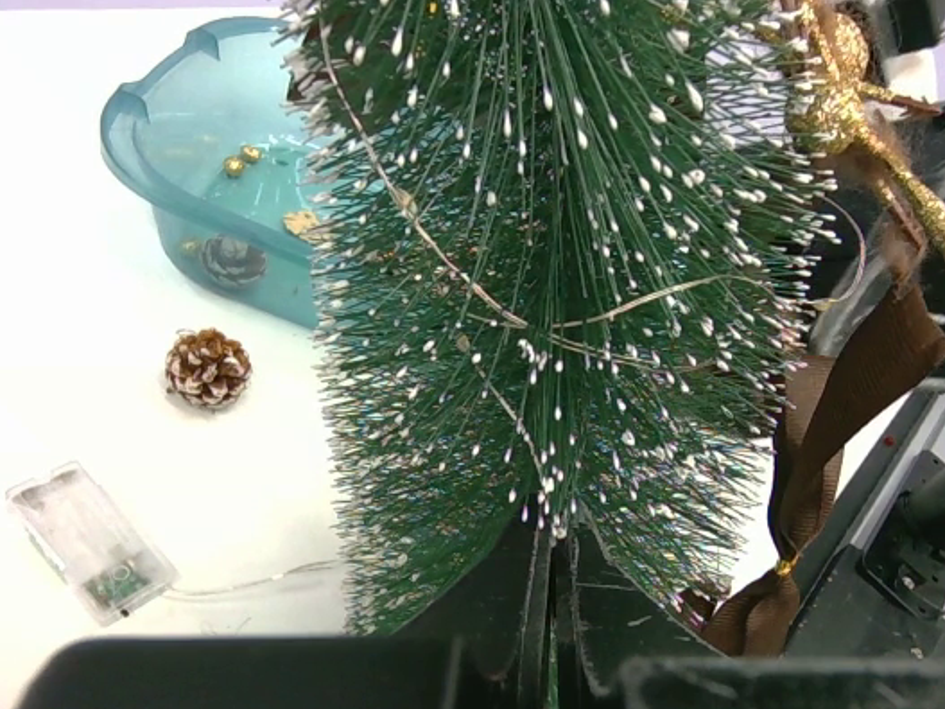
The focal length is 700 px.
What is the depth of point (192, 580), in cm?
33.9
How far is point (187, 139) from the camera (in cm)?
47.1
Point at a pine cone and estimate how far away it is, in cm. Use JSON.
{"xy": [207, 367], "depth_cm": 37.8}
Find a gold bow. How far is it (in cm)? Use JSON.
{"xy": [847, 108], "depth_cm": 11.7}
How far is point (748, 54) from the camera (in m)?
0.107
